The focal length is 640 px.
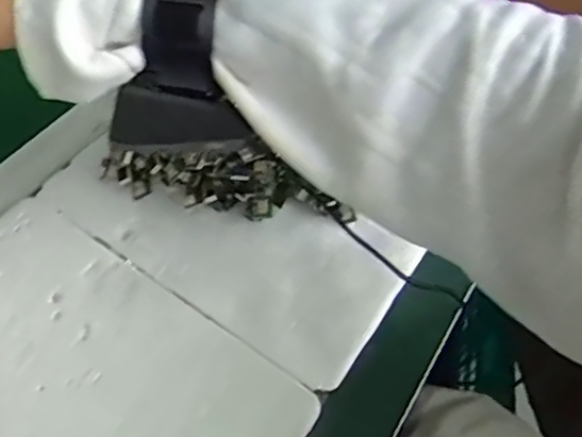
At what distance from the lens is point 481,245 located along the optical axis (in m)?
0.318

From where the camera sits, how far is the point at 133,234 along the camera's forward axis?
43.9 centimetres

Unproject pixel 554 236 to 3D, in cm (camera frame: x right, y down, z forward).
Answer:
(11.6, 0.7, 29.6)

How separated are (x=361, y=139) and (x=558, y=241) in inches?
3.83

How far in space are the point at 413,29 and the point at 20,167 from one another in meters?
0.316

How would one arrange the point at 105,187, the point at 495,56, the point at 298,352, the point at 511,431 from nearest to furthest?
the point at 495,56 → the point at 298,352 → the point at 105,187 → the point at 511,431

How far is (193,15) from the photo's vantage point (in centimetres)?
29.1

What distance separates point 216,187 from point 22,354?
0.167m

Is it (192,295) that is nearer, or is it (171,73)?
(171,73)

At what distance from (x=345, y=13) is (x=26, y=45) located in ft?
0.501

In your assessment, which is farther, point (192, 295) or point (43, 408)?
point (192, 295)

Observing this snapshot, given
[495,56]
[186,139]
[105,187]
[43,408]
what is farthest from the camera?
[105,187]

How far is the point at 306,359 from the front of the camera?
402 millimetres

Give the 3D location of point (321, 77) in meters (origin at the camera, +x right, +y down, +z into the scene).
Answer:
(0.014, -0.066, 0.296)

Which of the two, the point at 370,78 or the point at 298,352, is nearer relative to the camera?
the point at 370,78

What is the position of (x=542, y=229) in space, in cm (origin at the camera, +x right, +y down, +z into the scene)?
(11.1, 0.4, 29.7)

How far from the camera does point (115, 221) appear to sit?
0.444 m

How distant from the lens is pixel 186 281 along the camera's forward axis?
42.4cm

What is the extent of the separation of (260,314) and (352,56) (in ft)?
0.617

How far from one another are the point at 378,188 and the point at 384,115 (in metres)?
0.039

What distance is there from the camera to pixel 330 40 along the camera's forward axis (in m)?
0.293

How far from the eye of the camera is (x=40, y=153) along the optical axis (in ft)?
1.532

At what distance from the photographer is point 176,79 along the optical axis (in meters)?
0.313
